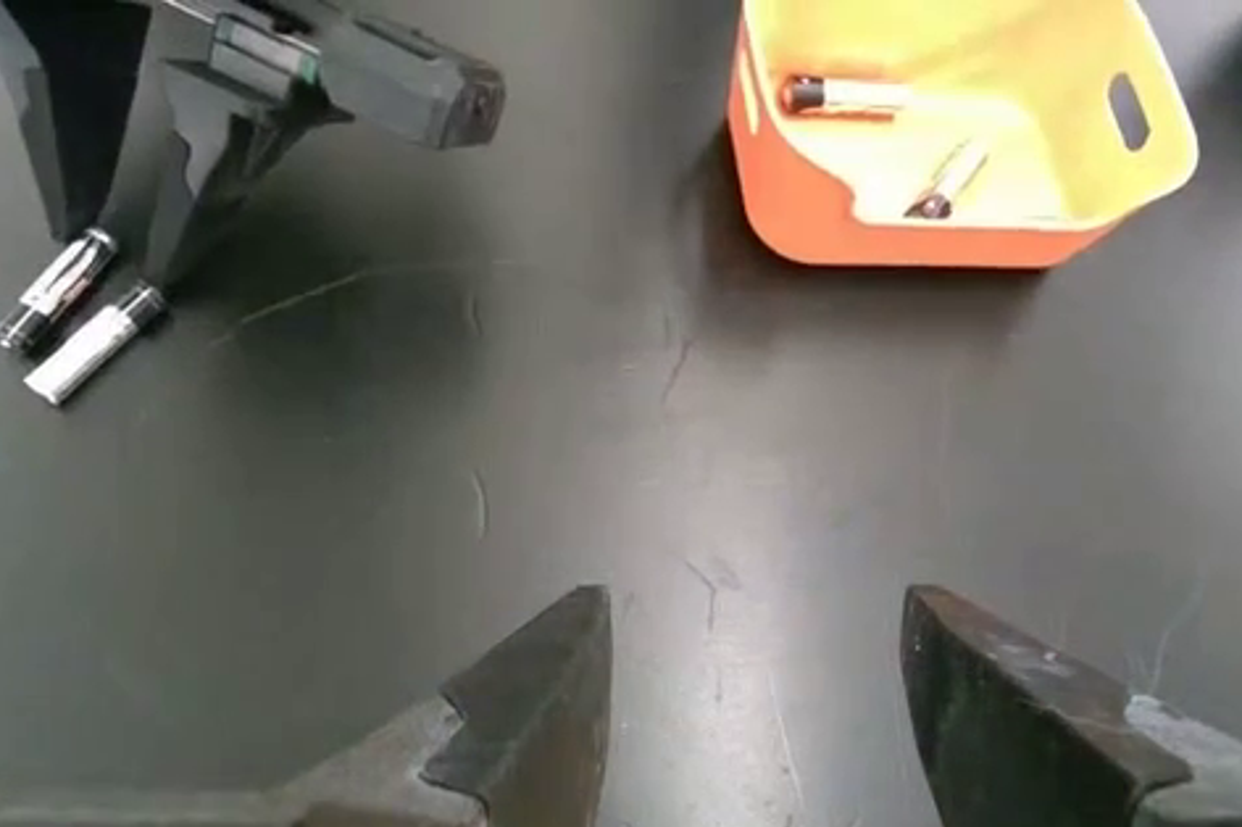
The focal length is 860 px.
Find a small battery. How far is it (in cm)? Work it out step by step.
Location: (67, 277)
Edges: (5, 346), (106, 235)
Size in the image = sqrt((106 - 5)^2 + (346 - 235)^2) = 150 px
Real size: about 4.4 cm
Depth = focal length * real size / size in the image = 860 * 4.4 / 150 = 25.2 cm
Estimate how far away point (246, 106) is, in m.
0.22
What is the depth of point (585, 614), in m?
0.10
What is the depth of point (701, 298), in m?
0.30
